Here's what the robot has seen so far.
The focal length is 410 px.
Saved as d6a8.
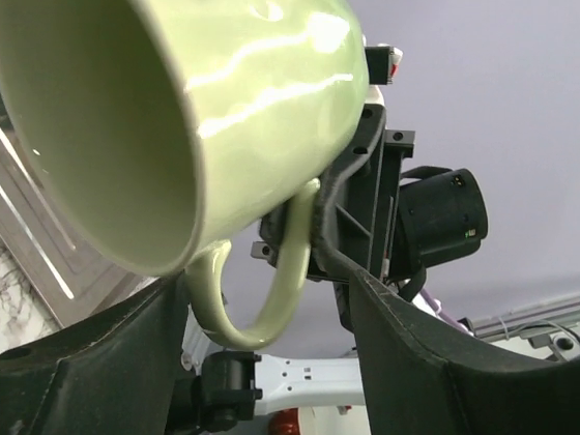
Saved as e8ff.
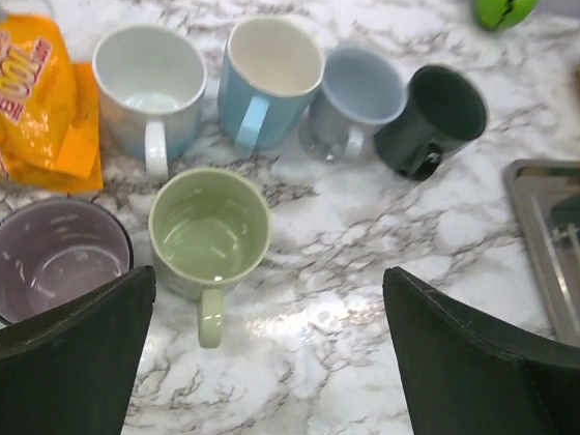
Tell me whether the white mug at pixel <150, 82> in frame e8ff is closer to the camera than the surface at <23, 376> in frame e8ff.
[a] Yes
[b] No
b
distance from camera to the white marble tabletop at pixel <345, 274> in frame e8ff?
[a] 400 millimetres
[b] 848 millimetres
a
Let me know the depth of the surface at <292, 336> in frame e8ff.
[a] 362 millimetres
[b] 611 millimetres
a
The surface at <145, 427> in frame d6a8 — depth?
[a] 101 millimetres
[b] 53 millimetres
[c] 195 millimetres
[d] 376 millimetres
a
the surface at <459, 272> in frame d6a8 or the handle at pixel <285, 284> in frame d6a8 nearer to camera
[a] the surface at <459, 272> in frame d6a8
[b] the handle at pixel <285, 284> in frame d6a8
b
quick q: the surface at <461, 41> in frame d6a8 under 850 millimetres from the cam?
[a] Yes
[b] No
a
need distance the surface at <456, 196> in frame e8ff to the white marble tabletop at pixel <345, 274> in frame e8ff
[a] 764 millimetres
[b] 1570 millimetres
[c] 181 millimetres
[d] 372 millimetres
c
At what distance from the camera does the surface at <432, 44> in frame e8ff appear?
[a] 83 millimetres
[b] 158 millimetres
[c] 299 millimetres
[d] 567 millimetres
d
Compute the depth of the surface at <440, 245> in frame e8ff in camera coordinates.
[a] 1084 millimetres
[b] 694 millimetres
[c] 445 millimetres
c
